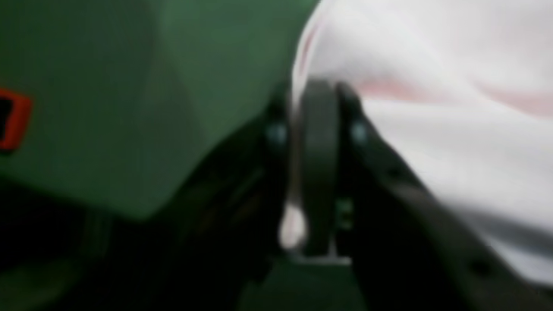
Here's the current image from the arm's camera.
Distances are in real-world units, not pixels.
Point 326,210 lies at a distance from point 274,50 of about 0.121 meters.
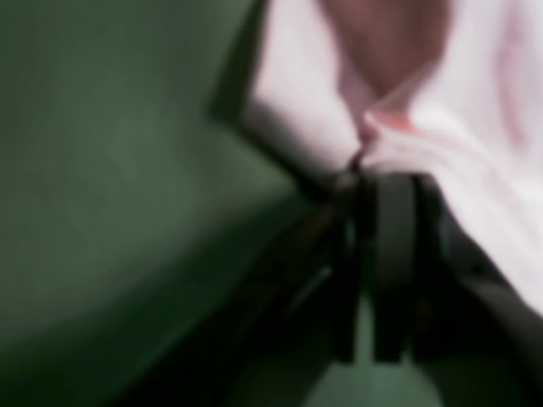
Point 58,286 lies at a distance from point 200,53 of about 0.058 meters.
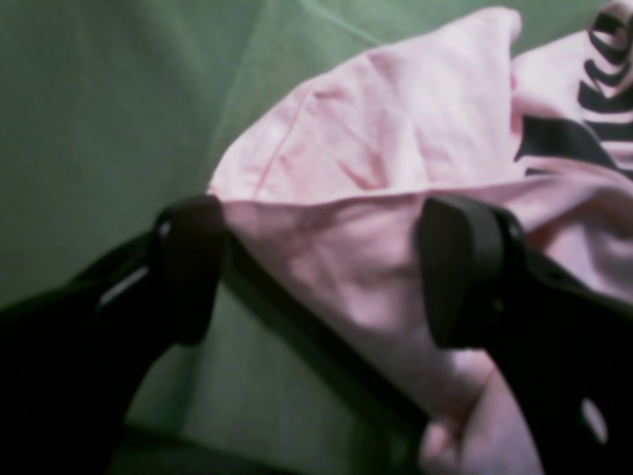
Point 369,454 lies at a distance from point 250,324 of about 0.073 meters.
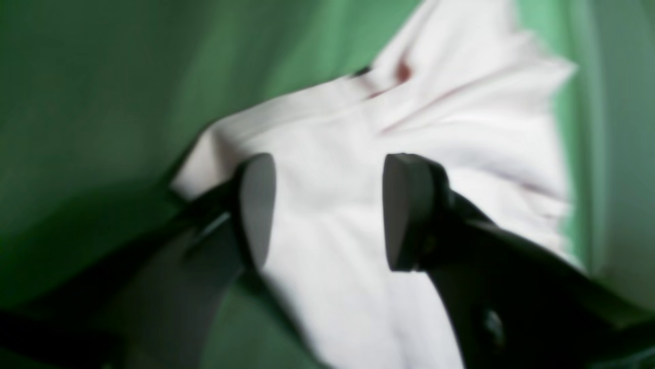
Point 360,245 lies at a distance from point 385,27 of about 0.161 meters.
